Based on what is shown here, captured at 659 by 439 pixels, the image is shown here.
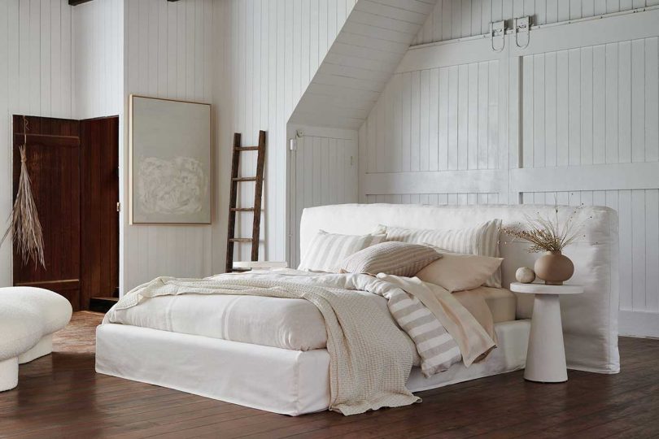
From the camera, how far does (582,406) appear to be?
393 centimetres

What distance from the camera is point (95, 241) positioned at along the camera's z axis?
8328 mm

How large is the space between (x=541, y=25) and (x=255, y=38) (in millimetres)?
2716

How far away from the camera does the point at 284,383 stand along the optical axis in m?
3.75

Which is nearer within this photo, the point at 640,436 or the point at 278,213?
the point at 640,436

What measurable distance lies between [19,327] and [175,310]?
0.81 metres

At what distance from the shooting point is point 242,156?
8.24m

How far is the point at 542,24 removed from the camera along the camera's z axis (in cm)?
707

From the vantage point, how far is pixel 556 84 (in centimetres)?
702

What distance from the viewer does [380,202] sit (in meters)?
8.34

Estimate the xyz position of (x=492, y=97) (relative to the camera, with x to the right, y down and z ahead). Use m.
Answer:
(1.44, -1.08, 7.42)

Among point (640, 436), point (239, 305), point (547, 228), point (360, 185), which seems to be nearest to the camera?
point (640, 436)

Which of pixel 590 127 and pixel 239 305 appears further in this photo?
pixel 590 127

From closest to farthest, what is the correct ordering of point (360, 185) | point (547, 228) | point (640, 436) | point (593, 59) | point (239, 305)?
1. point (640, 436)
2. point (239, 305)
3. point (547, 228)
4. point (593, 59)
5. point (360, 185)

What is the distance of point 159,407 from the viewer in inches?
154

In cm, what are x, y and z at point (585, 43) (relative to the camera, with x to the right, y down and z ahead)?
(207, -143, 682)

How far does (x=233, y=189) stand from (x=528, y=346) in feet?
14.0

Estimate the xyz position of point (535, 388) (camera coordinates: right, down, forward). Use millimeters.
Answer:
(1069, 875, 4359)

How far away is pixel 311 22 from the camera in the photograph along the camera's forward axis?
7.62 m

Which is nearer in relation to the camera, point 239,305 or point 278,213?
point 239,305

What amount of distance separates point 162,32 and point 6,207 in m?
2.19

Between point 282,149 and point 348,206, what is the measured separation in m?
1.87

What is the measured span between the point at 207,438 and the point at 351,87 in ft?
17.0
